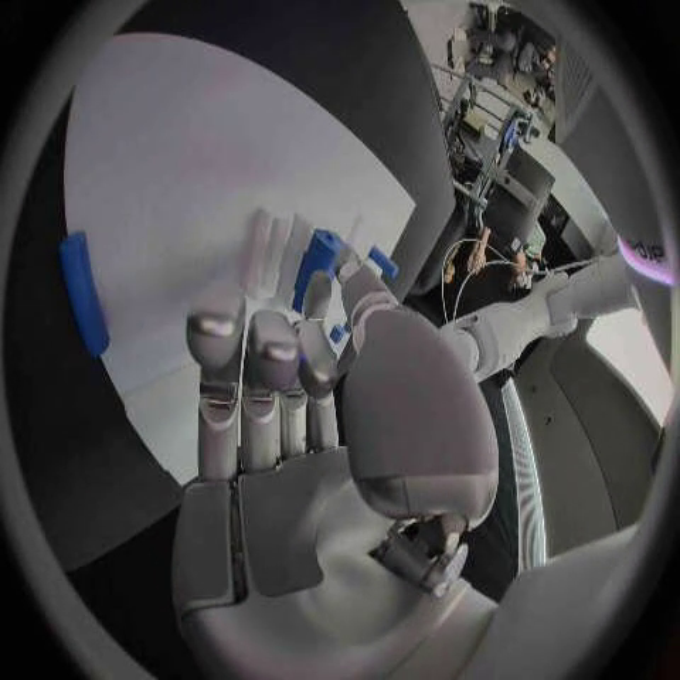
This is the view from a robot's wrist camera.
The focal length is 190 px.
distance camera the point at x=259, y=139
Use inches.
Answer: Somewhere near 3.2 in.
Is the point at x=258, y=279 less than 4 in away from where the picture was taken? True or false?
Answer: False.
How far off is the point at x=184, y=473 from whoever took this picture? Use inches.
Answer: It's roughly 7.9 in from the lens.
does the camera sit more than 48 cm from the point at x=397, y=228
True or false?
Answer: False.
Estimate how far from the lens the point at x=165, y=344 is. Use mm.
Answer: Estimated at 104 mm.
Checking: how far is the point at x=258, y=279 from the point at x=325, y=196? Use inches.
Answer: roughly 3.1 in
